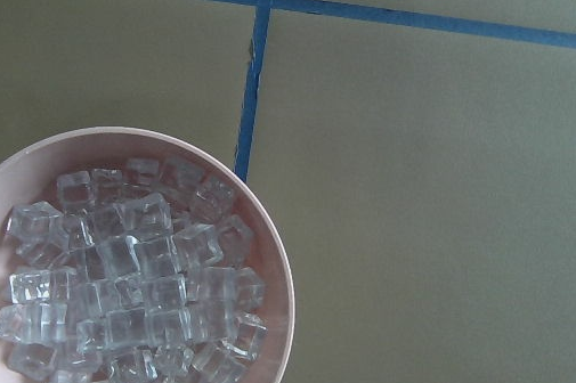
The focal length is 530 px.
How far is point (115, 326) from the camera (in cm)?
33.2
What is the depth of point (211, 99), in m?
0.386
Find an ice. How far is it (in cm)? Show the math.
Location: (33, 359)
Edge pixels: (13, 350), (54, 369)
Size in the image = √((54 − 13)² + (369 − 350)²) = 45 px
True size ≈ 2.9 cm
Distance from the camera = focal length × true size ÷ size in the image = 530 × 2.9 ÷ 45 = 34.2 cm
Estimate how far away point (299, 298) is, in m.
0.388
